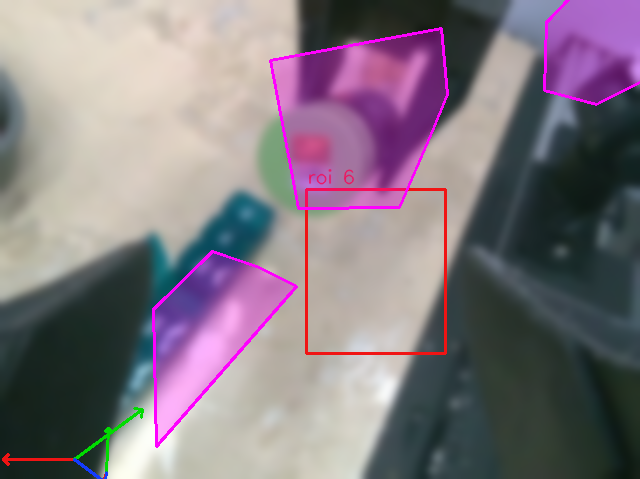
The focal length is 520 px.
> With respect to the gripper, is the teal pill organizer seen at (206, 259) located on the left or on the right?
Left
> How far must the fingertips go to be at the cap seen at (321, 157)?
8.2 cm
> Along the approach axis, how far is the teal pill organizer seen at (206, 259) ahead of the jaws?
13.3 cm
